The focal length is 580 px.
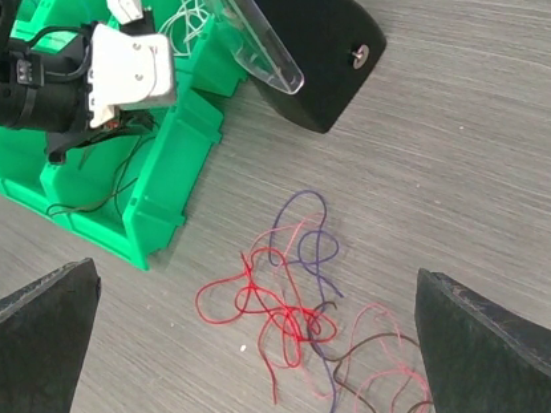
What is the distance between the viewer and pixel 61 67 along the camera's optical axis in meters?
0.399

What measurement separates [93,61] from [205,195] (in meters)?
0.209

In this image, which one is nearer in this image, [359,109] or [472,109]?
[472,109]

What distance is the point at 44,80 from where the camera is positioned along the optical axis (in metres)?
0.389

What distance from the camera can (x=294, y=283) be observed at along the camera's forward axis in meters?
0.497

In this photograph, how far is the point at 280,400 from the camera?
0.475 metres

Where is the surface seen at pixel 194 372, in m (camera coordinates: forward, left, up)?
(0.518, 0.074, -0.151)

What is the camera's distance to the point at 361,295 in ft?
1.534

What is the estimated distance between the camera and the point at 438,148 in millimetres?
471

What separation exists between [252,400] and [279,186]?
0.189m

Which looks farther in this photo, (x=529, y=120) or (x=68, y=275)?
(x=529, y=120)

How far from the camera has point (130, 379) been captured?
54.7 centimetres

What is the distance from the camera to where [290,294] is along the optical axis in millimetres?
496

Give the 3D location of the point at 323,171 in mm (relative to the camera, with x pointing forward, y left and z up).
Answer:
(513, -42, 31)

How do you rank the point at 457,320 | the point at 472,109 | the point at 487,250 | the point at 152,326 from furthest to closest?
the point at 152,326 > the point at 472,109 > the point at 487,250 > the point at 457,320

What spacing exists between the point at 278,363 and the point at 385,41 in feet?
0.974

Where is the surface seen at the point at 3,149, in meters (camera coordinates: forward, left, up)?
(0.628, 0.301, 0.063)

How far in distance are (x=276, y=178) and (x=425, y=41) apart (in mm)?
177

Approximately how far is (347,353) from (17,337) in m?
0.378

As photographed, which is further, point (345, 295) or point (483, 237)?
point (345, 295)

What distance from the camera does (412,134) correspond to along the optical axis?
484 millimetres

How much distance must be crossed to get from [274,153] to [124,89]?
205mm

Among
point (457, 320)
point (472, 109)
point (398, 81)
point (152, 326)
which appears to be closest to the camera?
point (457, 320)
